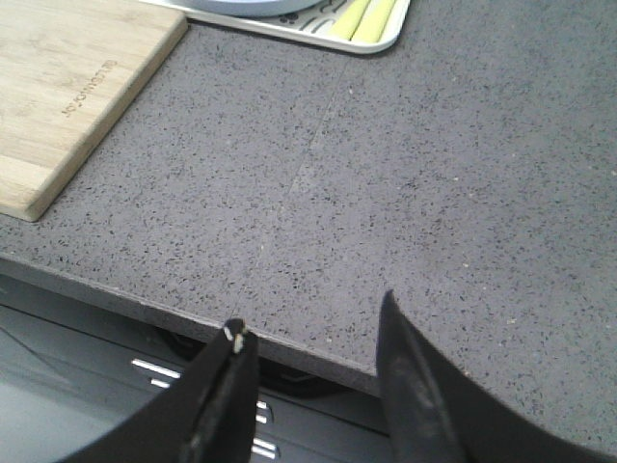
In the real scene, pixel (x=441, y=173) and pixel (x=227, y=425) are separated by 11.9 inches, point to point.
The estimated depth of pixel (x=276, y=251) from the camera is 12.4 inches.
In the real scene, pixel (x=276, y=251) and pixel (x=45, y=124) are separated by 8.1 inches, point to point.
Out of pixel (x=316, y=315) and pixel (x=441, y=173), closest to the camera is pixel (x=316, y=315).
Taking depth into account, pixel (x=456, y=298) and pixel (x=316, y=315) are 3.5 inches apart.
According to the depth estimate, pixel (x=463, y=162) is 14.2 inches from the camera.
